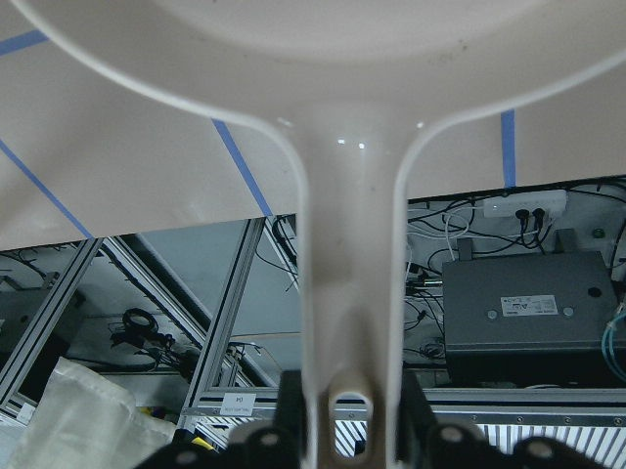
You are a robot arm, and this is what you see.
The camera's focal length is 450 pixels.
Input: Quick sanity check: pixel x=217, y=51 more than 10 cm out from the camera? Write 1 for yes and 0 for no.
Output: 1
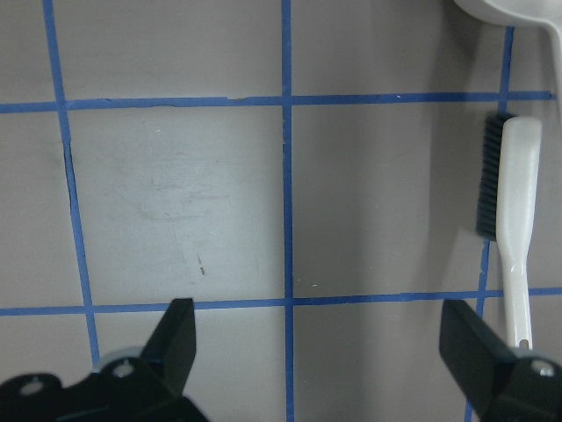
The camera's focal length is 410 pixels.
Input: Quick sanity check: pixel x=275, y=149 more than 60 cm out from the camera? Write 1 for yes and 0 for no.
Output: 0
